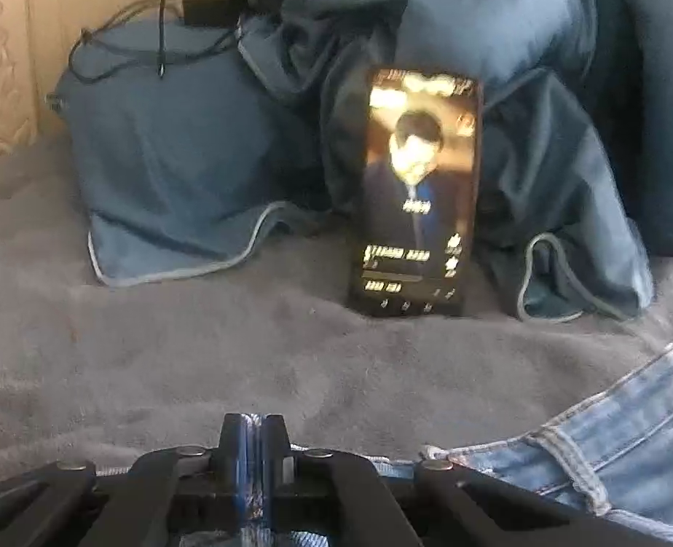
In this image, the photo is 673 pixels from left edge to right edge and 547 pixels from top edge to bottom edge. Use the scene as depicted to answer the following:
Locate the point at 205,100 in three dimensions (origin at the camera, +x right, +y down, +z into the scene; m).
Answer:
(-0.097, -0.134, 0.394)

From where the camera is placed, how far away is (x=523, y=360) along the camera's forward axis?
0.285 meters

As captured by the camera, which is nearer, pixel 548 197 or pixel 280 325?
pixel 280 325

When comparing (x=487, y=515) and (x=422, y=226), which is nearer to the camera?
(x=487, y=515)

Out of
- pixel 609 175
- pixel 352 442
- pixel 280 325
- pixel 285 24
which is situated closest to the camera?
pixel 352 442

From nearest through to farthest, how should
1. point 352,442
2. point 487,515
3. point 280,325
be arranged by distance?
point 487,515
point 352,442
point 280,325

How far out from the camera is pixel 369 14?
33.5cm

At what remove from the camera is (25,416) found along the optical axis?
0.201m

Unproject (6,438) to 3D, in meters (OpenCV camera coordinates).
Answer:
(-0.137, 0.069, 0.190)

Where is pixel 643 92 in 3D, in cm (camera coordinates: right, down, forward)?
(25.9, -14.9, 38.1)

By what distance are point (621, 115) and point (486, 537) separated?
1.455 feet

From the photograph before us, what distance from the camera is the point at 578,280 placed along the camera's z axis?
0.341m

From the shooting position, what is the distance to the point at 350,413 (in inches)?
9.60

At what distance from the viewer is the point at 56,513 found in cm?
6.4

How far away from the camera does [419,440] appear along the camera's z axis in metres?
0.234

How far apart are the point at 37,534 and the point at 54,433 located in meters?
0.162

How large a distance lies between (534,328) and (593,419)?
0.270ft

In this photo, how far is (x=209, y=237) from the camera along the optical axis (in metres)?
0.350

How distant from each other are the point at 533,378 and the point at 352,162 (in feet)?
0.604

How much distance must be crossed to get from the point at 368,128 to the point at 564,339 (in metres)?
0.169

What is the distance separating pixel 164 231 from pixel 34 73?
1.266ft

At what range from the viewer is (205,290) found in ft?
1.013

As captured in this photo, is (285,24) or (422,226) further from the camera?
(285,24)
